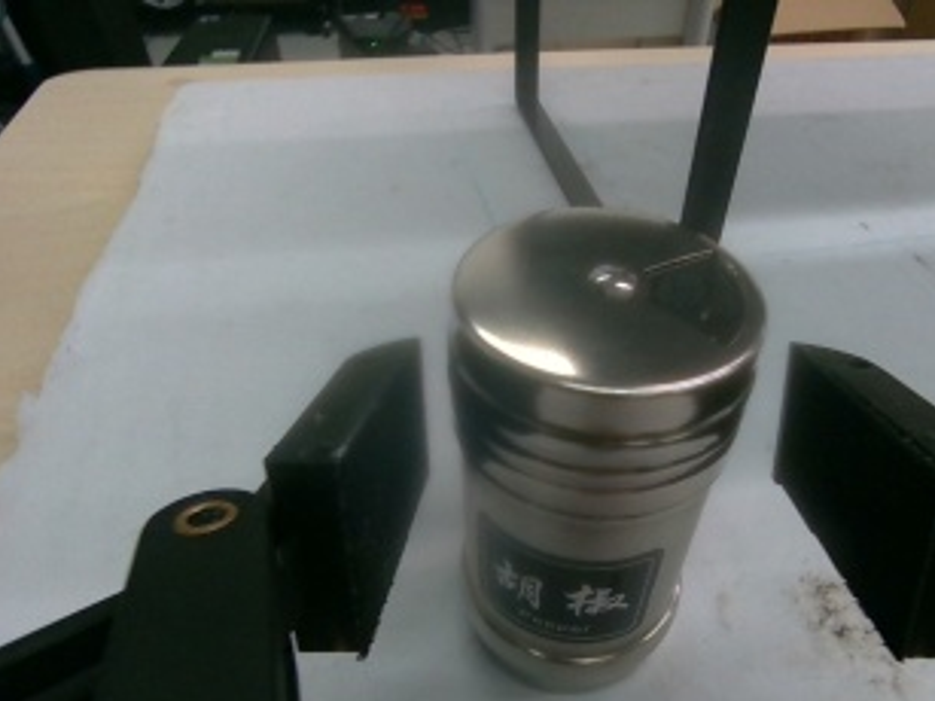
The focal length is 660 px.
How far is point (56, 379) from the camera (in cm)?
18.0
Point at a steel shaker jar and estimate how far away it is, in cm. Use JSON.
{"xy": [604, 348], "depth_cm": 7.5}
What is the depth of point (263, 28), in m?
1.413
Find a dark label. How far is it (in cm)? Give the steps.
Position in the image: (574, 601)
Edge pixels: (479, 570), (643, 603)
Size in pixels = √((643 - 479)² + (603 - 570)²) = 167 px
Real size ≈ 2.7 cm
Distance = focal length × real size / size in pixels = 660 × 2.7 / 167 = 10.7 cm
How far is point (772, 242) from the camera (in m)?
0.248
